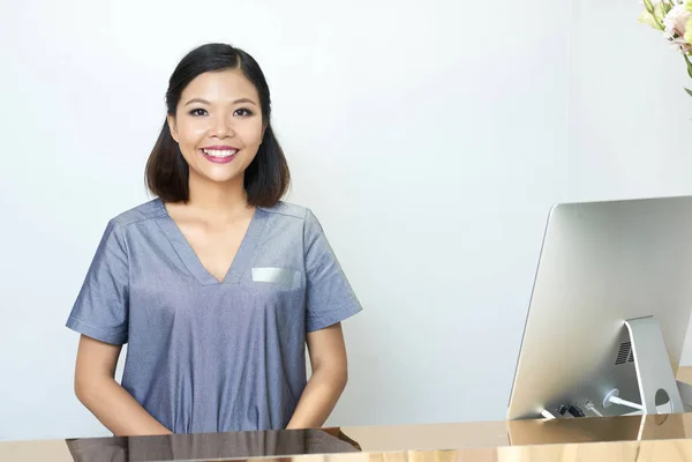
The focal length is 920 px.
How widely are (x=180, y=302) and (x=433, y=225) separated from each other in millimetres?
1287

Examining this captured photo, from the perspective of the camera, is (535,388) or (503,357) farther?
(503,357)

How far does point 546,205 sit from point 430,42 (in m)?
0.69

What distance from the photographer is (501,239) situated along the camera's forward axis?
316cm

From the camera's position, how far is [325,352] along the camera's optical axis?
7.04 ft

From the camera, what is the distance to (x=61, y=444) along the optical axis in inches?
42.8

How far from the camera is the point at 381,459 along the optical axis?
103 centimetres

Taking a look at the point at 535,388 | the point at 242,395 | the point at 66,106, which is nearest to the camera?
the point at 535,388

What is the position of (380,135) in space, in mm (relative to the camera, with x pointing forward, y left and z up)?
(3035, -112, 312)

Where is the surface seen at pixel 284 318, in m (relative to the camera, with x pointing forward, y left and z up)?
(2.09, 0.14, -0.20)

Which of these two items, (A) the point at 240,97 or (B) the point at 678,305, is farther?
(A) the point at 240,97

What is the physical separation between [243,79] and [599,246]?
1.01 m

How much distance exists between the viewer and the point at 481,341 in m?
3.19

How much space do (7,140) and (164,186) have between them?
0.93m

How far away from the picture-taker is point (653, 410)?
1.51 metres

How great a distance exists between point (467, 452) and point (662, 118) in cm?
190

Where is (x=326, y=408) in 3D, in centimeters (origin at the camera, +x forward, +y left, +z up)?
(207, 4, -40)

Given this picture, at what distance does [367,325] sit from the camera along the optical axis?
121 inches

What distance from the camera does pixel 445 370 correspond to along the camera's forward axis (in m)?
3.17

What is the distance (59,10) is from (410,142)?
3.85ft

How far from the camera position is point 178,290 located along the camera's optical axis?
2.02m

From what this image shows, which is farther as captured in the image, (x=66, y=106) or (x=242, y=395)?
(x=66, y=106)

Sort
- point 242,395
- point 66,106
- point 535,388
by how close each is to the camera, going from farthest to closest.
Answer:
1. point 66,106
2. point 242,395
3. point 535,388
